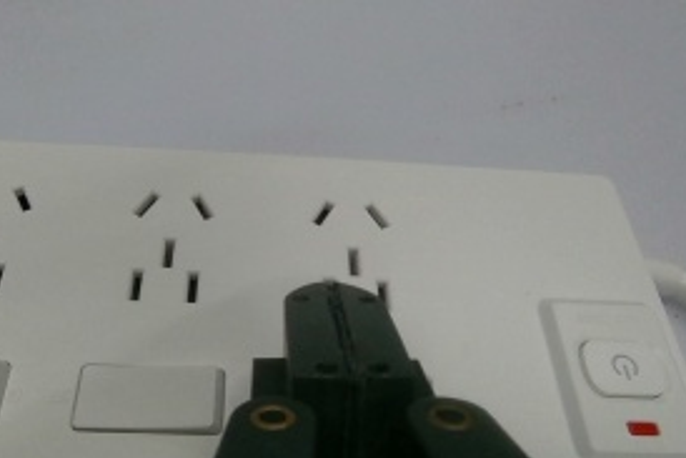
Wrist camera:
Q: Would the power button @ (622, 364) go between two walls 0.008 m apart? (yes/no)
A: no
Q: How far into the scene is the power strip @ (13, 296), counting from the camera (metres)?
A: It's about 0.119 m away.
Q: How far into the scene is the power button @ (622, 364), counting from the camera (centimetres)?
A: Roughly 12.0 cm from the viewpoint.
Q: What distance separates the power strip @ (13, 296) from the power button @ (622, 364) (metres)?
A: Just about 0.136 m.
